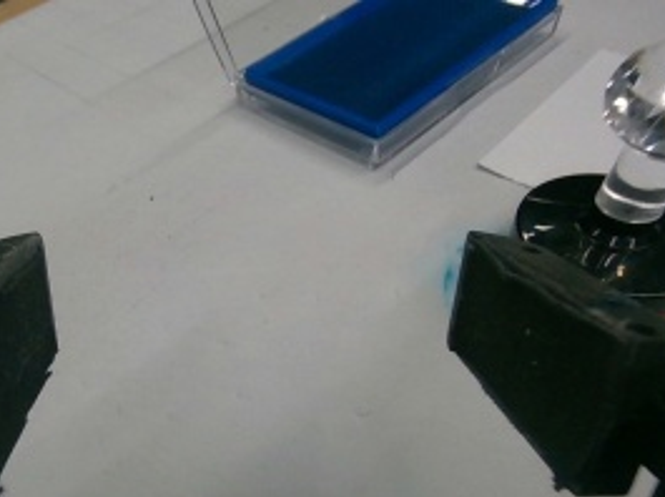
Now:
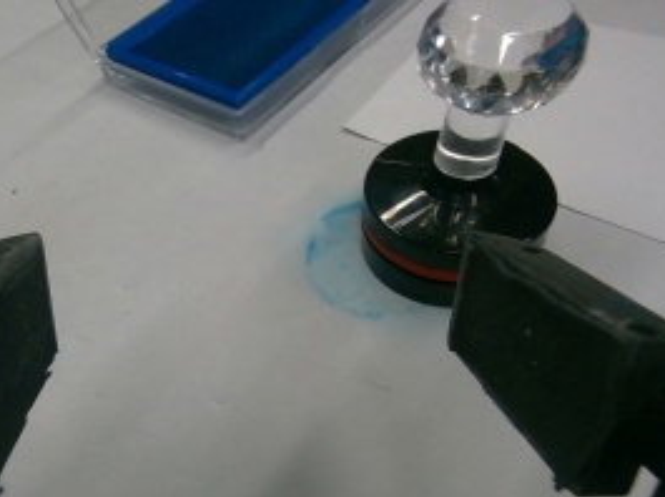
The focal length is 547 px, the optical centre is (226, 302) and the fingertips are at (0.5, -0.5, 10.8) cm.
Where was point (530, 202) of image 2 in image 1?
out of view
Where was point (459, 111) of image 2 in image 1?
[637, 154]
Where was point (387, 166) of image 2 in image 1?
[537, 204]
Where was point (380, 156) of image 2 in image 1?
[530, 194]
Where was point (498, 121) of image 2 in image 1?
out of view
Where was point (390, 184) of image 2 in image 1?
[542, 220]
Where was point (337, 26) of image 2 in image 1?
[474, 67]
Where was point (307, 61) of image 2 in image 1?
[442, 98]
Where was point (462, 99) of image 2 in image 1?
[644, 142]
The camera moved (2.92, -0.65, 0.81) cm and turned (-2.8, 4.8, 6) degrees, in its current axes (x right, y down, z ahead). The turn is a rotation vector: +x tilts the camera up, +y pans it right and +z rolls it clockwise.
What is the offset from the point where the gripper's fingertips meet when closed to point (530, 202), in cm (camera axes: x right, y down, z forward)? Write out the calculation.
Match in image 1: out of view, so can't triangulate
Depth by eye ≈ 14.6 cm
Right of the camera = (x − centre x) × depth ÷ focal length = (530 − 226) × 14.6 ÷ 547 = 8.1 cm
Down from the camera = (y − centre y) × depth ÷ focal length = (202 − 302) × 14.6 ÷ 547 = -2.7 cm
Offset = (right, down, depth) − fingertips = (8.1, -2.7, 14.6) − (0.5, -0.5, 10.8) = (7.6, -2.2, 3.8) cm
Would the fingertips close on that exact spot? no
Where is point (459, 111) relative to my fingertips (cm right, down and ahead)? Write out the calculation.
Match in image 1: (637, 154)
Lens distortion: small
With the camera's turn undone = (637, 154) rotated by (2.8, -4.8, -6) degrees = (557, 96)
Disparity in x = 557 − 459 = 98 px
Pixels from centre = 557 − 226 = 331 px
Depth = (focal length × move right − pixels from centre × move ahead) ÷ disparity = (547 × 2.92 − 331 × 0.81) ÷ 98 = (1597.24 − 268.11) ÷ 98 = 1329.13 ÷ 98 = 13.6 cm
Right of the camera = (x − centre x) × depth ÷ focal length = (459 − 226) × 13.6 ÷ 547 = 5.8 cm
Down from the camera = (y − centre y) × depth ÷ focal length = (111 − 302) × 13.6 ÷ 547 = -4.7 cm
Offset = (right, down, depth) − fingertips = (5.8, -4.7, 13.6) − (0.5, -0.5, 10.8) = (5.3, -4.2, 2.8) cm
Would the fingertips close on that exact spot? no
